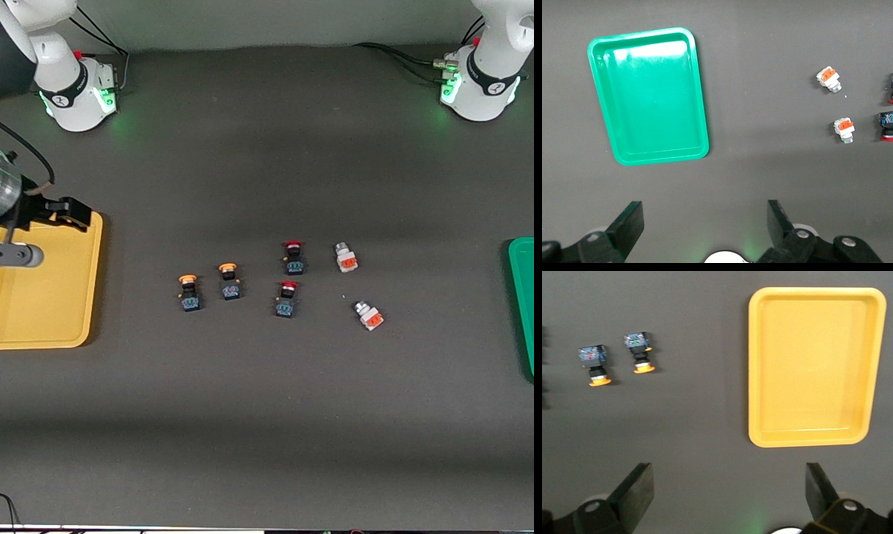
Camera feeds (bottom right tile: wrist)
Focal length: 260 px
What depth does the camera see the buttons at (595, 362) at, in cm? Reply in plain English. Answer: From where the picture was taken, the buttons at (595, 362) is about 50.3 cm away.
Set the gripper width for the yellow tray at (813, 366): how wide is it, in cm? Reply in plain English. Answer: The yellow tray at (813, 366) measures 26.6 cm across.
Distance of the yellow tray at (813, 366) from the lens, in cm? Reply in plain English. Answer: The yellow tray at (813, 366) sits 55.1 cm from the camera.
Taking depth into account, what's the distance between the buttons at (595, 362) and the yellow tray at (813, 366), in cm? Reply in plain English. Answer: As the crow flies, the buttons at (595, 362) to the yellow tray at (813, 366) is 44.0 cm.
